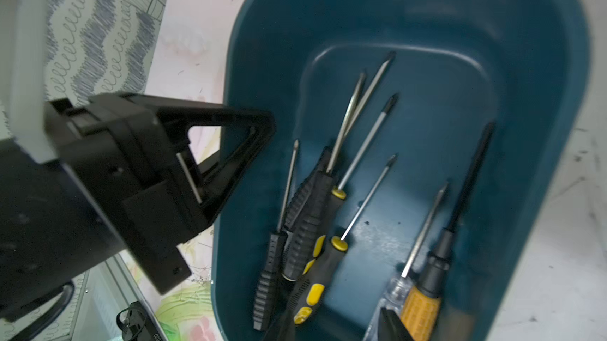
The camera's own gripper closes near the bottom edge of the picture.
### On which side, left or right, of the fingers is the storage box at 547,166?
right

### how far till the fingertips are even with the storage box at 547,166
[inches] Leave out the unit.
0.7

